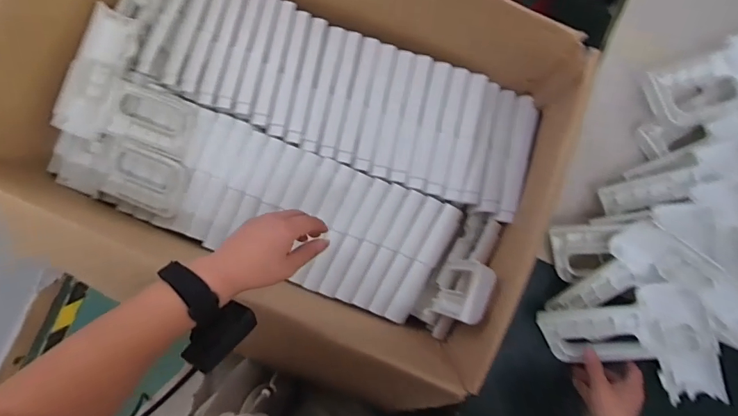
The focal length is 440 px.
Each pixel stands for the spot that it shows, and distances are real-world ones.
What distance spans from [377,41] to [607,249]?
46.1 centimetres

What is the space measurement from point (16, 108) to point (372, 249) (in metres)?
0.526

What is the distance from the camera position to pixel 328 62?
72.1cm

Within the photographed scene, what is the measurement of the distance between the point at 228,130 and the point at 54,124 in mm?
247

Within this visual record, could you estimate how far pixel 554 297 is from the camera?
623 millimetres

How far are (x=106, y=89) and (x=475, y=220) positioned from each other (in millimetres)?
625

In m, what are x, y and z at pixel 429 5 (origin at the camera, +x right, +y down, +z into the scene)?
(0.086, -0.286, 0.622)

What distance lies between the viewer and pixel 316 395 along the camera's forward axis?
680mm

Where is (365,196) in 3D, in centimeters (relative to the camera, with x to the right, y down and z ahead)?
(-0.6, -1.9, 71.4)

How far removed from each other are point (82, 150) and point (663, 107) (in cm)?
87.9

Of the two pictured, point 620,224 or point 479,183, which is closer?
point 620,224

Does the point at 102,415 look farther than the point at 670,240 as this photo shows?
No

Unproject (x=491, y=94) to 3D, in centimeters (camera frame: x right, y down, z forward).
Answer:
(20.2, -18.6, 72.8)

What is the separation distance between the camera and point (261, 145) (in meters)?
0.724

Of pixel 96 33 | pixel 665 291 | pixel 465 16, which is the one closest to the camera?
pixel 665 291

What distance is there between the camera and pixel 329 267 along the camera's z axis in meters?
0.709

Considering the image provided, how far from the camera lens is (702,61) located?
25.65 inches

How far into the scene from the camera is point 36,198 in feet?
2.026

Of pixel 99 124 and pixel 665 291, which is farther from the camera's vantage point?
pixel 99 124

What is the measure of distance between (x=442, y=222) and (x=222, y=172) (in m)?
0.368

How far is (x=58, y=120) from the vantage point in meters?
0.659

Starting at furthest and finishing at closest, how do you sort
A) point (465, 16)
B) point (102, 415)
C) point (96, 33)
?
1. point (96, 33)
2. point (465, 16)
3. point (102, 415)

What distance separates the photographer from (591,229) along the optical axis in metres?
0.599
